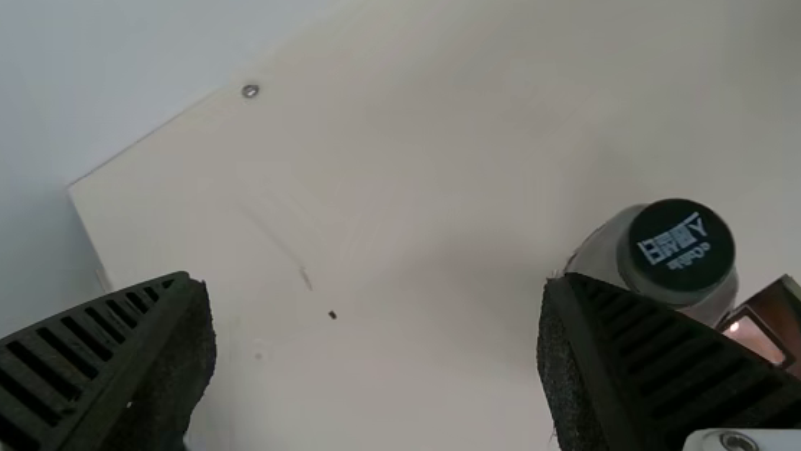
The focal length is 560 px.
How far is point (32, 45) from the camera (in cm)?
35.9
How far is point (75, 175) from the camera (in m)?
0.452
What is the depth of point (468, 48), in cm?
45.3
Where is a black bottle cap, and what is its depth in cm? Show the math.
Pixel: (680, 252)
Opposite edges: (626, 234), (732, 269)
Span in pixels = sqrt((732 - 626)^2 + (269 - 234)^2) = 112 px
Actual span: about 3.9 cm
Depth = focal length * actual span / span in pixels = 560 * 3.9 / 112 = 19.5 cm
